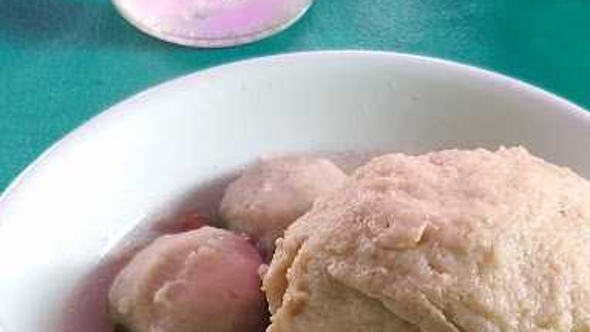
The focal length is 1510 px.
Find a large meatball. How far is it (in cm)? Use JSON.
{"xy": [470, 315], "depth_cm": 31.4}
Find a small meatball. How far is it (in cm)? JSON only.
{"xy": [190, 298], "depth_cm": 36.2}
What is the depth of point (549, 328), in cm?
31.9
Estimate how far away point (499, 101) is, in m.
0.392
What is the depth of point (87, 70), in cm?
48.5
